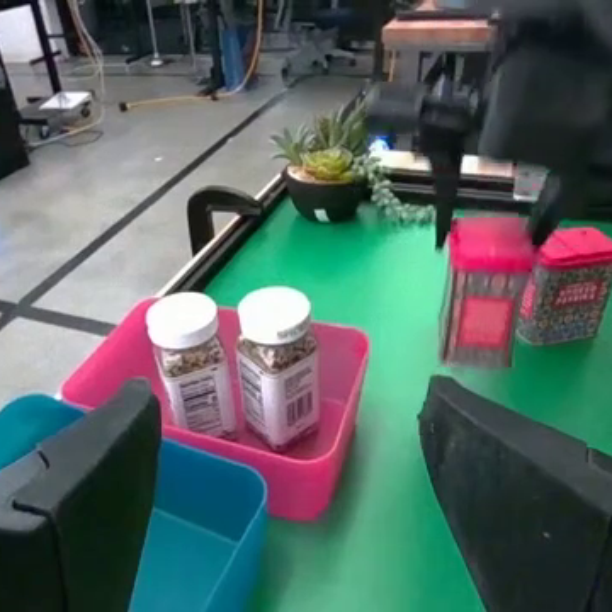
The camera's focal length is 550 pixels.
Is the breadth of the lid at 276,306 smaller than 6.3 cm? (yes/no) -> Yes.
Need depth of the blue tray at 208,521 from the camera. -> About 34.8 cm.
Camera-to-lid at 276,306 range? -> About 36.0 cm.
